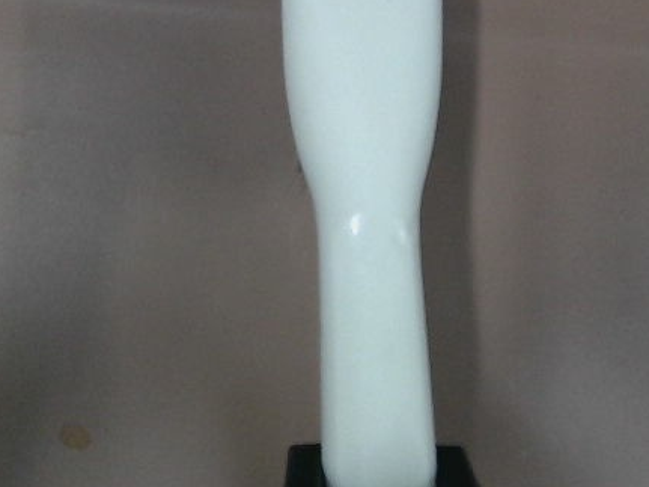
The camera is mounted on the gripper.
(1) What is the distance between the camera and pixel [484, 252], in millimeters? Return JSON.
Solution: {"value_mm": 244}
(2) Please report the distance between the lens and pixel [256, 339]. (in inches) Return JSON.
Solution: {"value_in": 9.3}
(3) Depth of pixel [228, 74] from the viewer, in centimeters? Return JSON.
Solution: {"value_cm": 24.1}
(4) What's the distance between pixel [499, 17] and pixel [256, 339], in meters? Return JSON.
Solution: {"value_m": 0.143}
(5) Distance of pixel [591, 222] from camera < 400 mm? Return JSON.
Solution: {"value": true}
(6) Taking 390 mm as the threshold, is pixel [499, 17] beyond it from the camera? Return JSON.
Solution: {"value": false}
